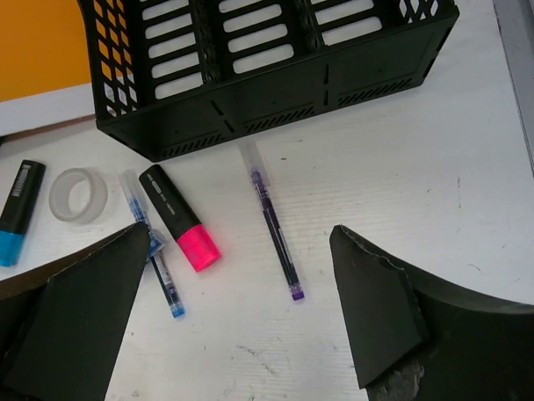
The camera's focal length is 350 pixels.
For someone standing in front of the camera and facing it, is the pink highlighter seen at (180, 217) to their left or right?
Answer: Right
If the pink highlighter seen at (180, 217) and the blue highlighter seen at (14, 213) traded places in a tray, with the pink highlighter seen at (180, 217) moving to where the blue highlighter seen at (14, 213) is, which way in the image would the pink highlighter seen at (180, 217) move, left or right?
Answer: Left
Which side of centre would the blue highlighter seen at (14, 213) appear on in a copy of this photo wrongly mirrored left-to-right once, left or right?
Answer: Right
